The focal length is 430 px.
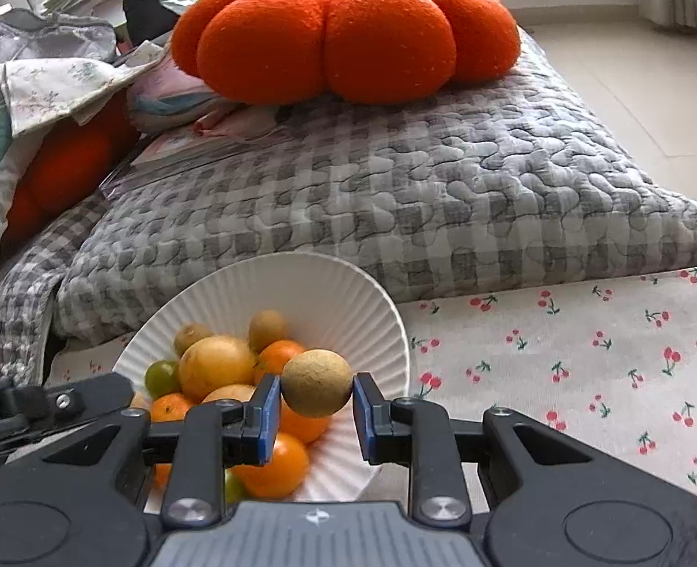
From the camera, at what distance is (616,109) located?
105.4 cm

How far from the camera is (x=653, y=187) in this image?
0.793 feet

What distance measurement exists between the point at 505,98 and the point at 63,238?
0.507 metres

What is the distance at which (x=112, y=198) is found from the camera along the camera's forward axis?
16.95 inches

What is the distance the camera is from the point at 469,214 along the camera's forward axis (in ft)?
0.867

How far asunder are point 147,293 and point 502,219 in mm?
282

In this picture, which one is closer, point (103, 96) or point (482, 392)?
point (482, 392)

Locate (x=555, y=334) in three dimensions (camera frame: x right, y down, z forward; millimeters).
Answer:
(124, 30, 234)

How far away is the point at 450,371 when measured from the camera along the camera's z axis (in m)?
0.241

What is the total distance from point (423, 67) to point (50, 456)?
13.31 inches

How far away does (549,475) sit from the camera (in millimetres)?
62

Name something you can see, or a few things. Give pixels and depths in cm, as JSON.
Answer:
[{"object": "round tan fruit", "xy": [317, 383], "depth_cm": 13.0}, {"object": "grey quilt", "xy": [377, 193], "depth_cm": 28.7}, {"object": "cherry-print cloth", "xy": [607, 354], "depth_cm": 21.6}]

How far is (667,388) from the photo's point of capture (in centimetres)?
18.9

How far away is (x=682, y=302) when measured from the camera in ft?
0.699

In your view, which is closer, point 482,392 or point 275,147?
point 482,392

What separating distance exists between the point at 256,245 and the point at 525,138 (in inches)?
8.28

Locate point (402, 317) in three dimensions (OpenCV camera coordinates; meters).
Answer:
(0.035, 0.022, 0.276)

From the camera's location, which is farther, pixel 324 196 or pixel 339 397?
pixel 324 196
